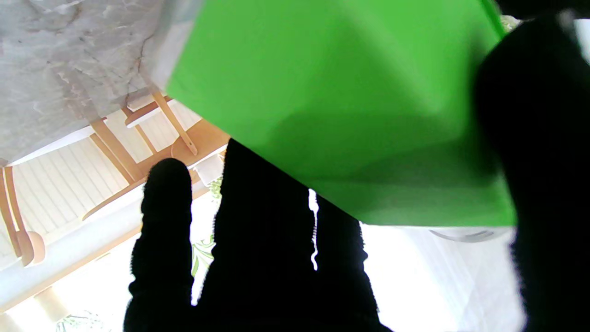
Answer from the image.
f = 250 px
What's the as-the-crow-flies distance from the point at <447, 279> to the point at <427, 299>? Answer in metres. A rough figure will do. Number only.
0.05
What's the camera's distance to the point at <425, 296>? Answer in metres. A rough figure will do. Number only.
0.41
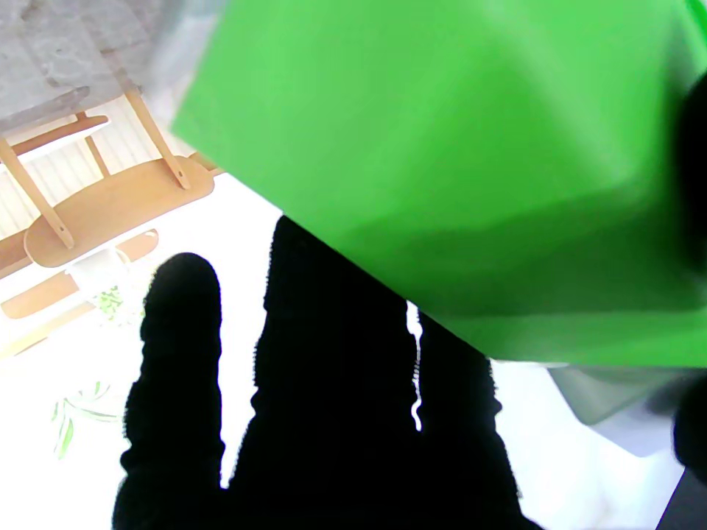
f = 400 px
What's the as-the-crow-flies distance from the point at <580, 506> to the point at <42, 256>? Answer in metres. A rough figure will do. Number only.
0.76
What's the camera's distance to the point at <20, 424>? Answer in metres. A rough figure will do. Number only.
0.37
